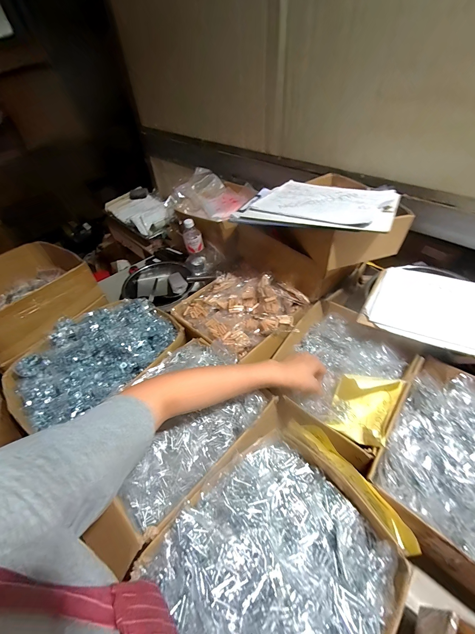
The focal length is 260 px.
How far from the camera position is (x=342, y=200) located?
64.0cm

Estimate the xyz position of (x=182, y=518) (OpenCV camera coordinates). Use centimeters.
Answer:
(-8.2, 30.2, 39.6)

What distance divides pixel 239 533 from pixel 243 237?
2.374 ft

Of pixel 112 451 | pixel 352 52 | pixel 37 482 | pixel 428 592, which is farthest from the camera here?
pixel 352 52

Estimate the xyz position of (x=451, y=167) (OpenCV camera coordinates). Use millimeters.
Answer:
(458, -320, 565)

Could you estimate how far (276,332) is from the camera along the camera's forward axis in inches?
25.73

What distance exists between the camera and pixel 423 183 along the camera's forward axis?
23.81 inches

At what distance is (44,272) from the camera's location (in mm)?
796

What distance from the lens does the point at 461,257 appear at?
2.465 feet

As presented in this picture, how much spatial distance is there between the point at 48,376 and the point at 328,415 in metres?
0.62

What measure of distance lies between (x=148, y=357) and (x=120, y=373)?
0.07 meters

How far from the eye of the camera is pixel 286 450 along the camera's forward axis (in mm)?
486

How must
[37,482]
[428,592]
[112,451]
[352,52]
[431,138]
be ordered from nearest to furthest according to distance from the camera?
[37,482] → [112,451] → [428,592] → [431,138] → [352,52]

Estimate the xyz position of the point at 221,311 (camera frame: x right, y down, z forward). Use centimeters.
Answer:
(-4.5, -1.6, 74.5)

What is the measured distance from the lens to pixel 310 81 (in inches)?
28.25

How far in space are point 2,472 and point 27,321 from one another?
1.735ft

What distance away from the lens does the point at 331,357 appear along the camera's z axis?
0.65 metres

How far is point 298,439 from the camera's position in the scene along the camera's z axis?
490 millimetres

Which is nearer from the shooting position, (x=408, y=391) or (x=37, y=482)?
(x=37, y=482)

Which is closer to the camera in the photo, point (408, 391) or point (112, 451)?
point (112, 451)

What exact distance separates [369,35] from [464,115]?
28.0 centimetres

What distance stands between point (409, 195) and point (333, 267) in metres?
0.28
